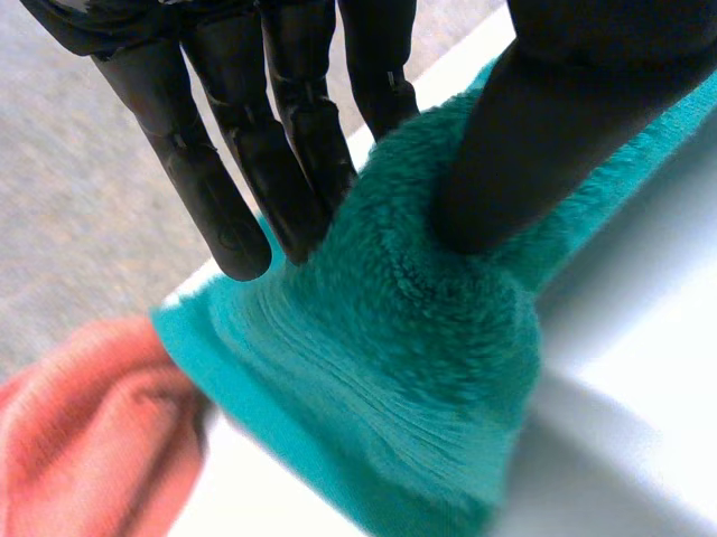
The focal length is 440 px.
Q: How much further away from here is point (102,125) than point (126,358)? In metres, please. Roughly is fine. Tell me briefly.
A: Point (102,125) sits 0.29 meters further back.
Q: Is point (78,270) nearer to the camera than the orange cloth at (78,436), or the other way round? Tell me briefly.
A: Looks like the orange cloth at (78,436).
Q: depth check: point (664,280) vs point (63,275), which is farther
Tell me briefly.
A: I'd go with point (63,275).
Q: Work out how far point (426,99) is from the camera's viewpoint. In metres, please. Roughly is fine. Tell me briefly.
A: It's about 0.56 meters away.
Q: Please report the distance between the lens and point (456,55). In metres, please. Roughly is fine. Tell me briefly.
A: Depth: 0.65 meters.
